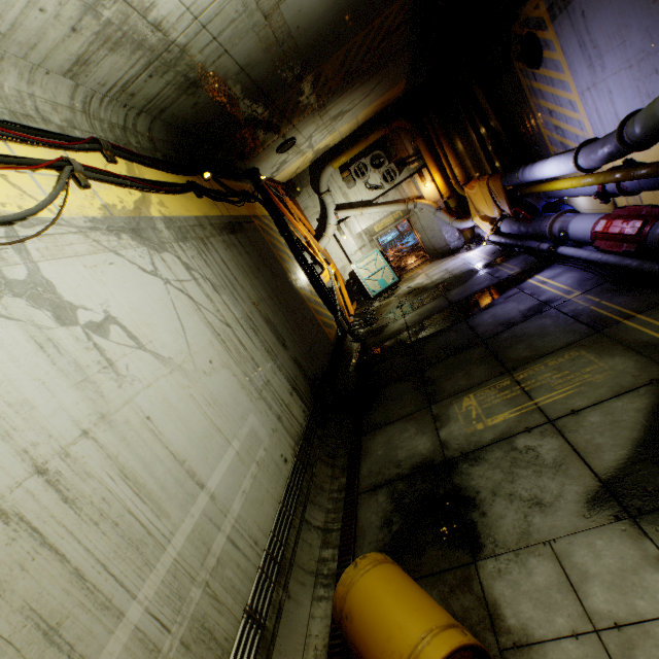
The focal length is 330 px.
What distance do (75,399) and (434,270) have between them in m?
14.3

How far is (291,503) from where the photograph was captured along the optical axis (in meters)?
4.73

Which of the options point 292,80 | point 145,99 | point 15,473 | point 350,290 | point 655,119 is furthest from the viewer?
point 350,290

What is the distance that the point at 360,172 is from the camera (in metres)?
15.5

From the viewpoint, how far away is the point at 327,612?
12.6ft

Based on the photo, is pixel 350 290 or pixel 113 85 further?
pixel 350 290

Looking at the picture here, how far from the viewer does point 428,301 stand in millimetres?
11609

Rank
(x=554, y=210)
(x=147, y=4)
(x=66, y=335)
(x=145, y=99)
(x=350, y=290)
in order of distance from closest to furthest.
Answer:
1. (x=66, y=335)
2. (x=147, y=4)
3. (x=145, y=99)
4. (x=554, y=210)
5. (x=350, y=290)

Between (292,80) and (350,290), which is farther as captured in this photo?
(350,290)

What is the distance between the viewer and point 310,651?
3523mm

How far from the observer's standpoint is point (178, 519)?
319 centimetres

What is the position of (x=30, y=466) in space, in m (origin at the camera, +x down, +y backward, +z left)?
(1.01, -2.41, 2.19)

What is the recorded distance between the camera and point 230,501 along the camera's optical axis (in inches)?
151

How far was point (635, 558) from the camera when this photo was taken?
2768 mm

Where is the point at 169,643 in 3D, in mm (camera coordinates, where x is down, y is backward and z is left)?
(2503, -2631, 1278)

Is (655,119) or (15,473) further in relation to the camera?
(655,119)

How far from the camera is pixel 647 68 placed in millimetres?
5746

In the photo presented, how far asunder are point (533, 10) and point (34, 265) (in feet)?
35.6

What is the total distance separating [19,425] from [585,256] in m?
9.69

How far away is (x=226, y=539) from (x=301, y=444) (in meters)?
2.28

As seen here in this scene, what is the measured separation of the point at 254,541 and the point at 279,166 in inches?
520

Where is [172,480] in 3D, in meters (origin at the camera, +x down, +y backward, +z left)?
(1.53, -3.34, 1.59)

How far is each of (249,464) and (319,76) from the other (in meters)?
9.24
